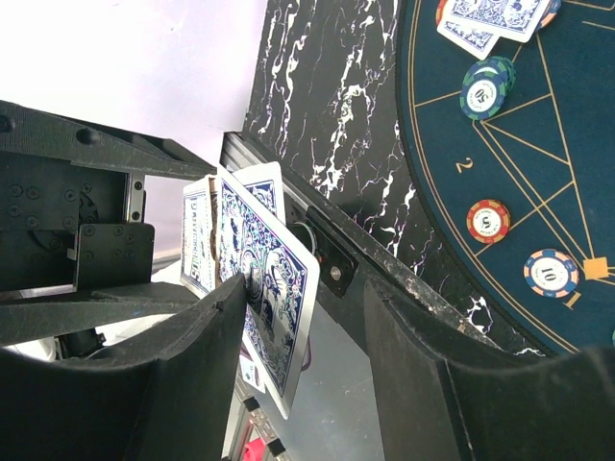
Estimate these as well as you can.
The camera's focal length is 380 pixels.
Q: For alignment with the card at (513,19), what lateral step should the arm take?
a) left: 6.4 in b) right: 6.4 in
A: b
